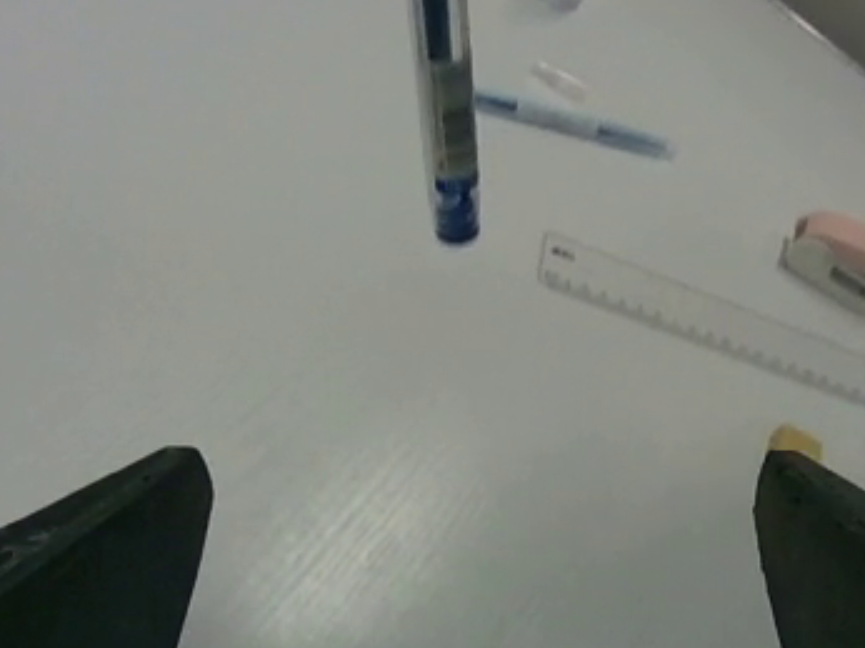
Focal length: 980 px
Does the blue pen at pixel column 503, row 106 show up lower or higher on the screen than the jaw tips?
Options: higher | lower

higher

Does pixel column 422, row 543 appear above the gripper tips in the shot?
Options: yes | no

no

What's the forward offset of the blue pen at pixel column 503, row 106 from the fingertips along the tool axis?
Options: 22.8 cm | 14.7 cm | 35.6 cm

35.6 cm

